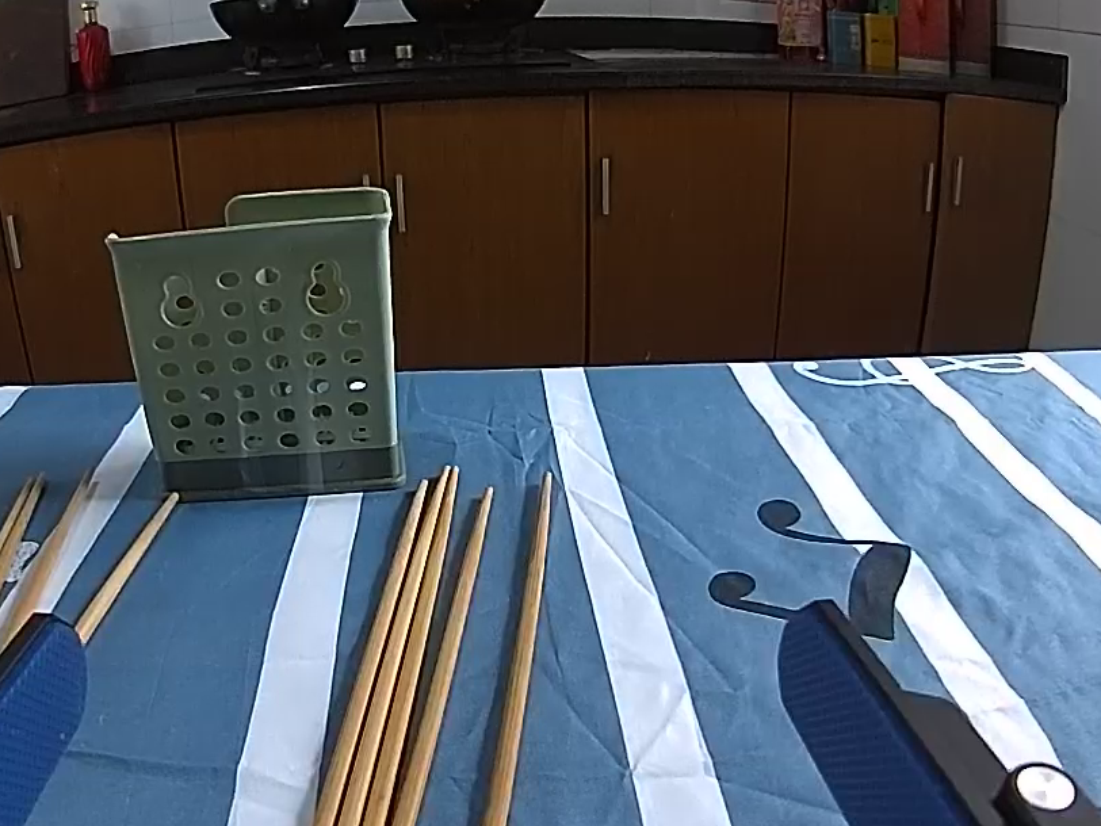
[request] Using the chopstick @ (x=538, y=557) as the anchor, say whether the green perforated utensil holder @ (x=259, y=324) is right or left of it in the image.
[reply] left
[request] Ignoring left and right, is the chopstick @ (x=538, y=557) up or down from the green perforated utensil holder @ (x=259, y=324) in the picture?
[reply] down
[request] Does the green perforated utensil holder @ (x=259, y=324) stay within the width that fits between gripper fingers opened to 30 centimeters? Yes or no?
[reply] yes
